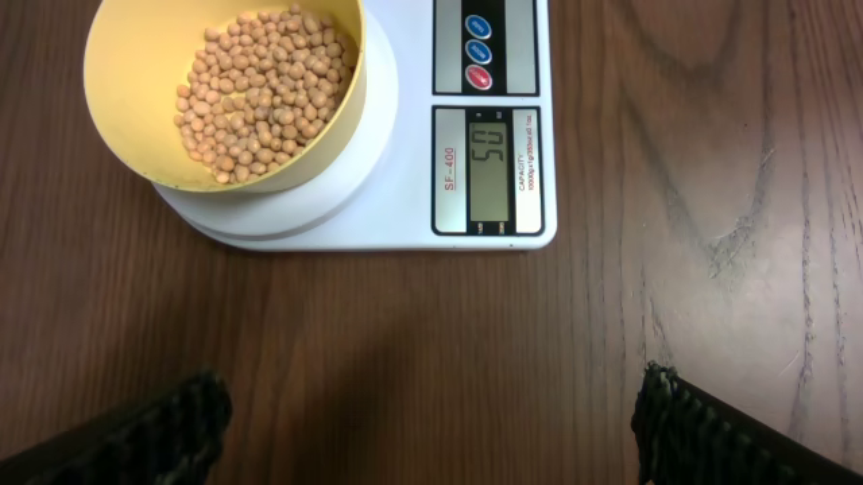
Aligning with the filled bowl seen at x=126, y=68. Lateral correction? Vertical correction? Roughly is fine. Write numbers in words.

left by thirteen centimetres, up by six centimetres

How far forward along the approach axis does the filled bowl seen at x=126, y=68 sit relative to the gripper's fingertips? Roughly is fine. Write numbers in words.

thirteen centimetres

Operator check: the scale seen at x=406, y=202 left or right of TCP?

left

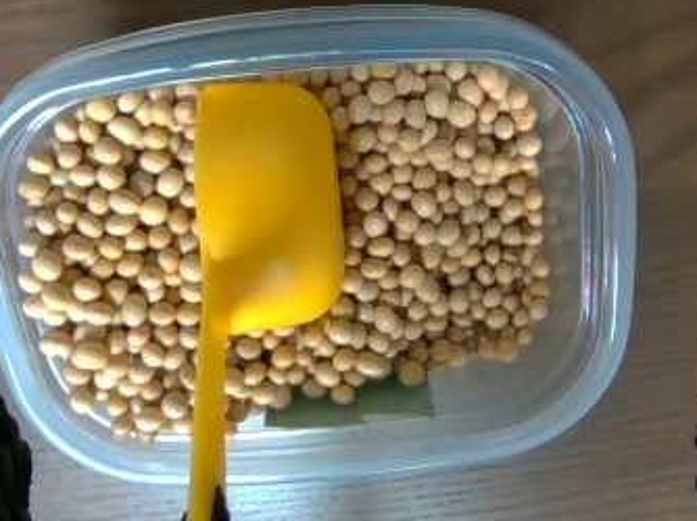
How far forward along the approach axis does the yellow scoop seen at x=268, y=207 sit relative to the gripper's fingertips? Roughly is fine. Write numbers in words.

seven centimetres

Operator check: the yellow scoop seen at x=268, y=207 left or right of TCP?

left

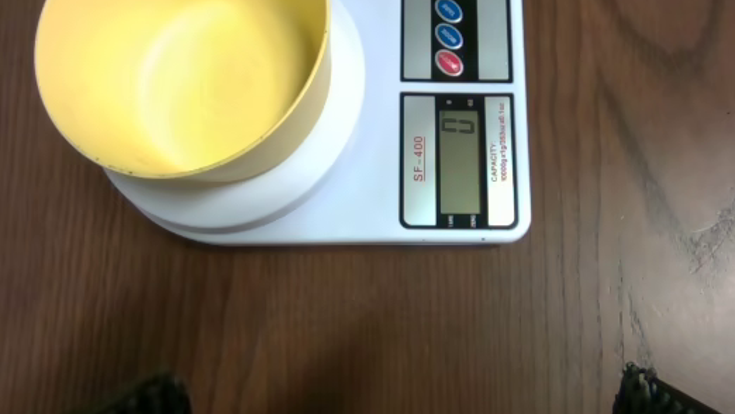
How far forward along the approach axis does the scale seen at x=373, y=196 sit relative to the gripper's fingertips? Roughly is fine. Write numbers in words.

thirteen centimetres

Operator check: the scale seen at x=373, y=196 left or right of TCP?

left

